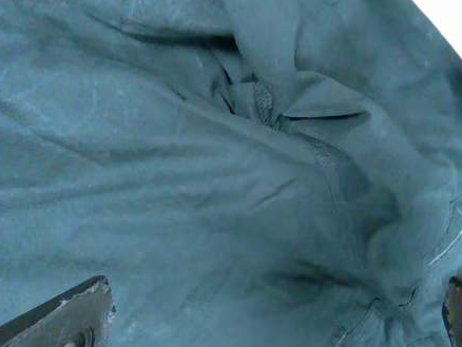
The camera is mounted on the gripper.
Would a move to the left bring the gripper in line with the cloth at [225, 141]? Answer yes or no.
yes

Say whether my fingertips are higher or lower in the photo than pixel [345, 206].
lower

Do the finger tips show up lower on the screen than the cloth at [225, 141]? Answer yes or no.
yes

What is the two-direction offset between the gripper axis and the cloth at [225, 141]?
left 4.4 centimetres, down 2.6 centimetres

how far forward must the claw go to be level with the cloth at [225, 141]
18.5 centimetres

